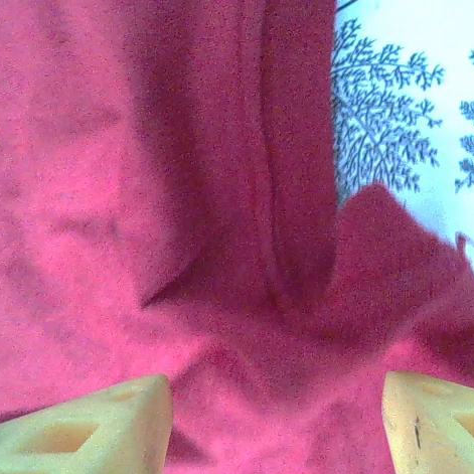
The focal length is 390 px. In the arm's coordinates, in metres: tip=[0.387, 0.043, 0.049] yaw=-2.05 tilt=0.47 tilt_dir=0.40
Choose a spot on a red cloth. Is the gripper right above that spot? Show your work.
Red cloth: pixel (145, 225)
Going straight down, the gripper lands at: (308, 347)
Offset right in the image ≈ -0.049 m
Offset up in the image ≈ 0.036 m
Image right, in the arm's axes = (cos(yaw), sin(yaw)) = (cos(-2.05), sin(-2.05)) = (-0.461, -0.887)
Image up, in the arm's axes = (-sin(yaw), cos(yaw)) = (0.887, -0.461)
Move = offset right × image right + offset up × image up = -0.049 × (-0.461, -0.887) + 0.036 × (0.887, -0.461) = (0.055, 0.027) m
Goal = tip + move = (0.387, 0.043) + (0.055, 0.027) = (0.442, 0.070) m
Distance to move = √(0.055² + 0.027²) = 0.061 m
Lined up (within 0.02 m)? 0.061 ≥ 0.02, so no
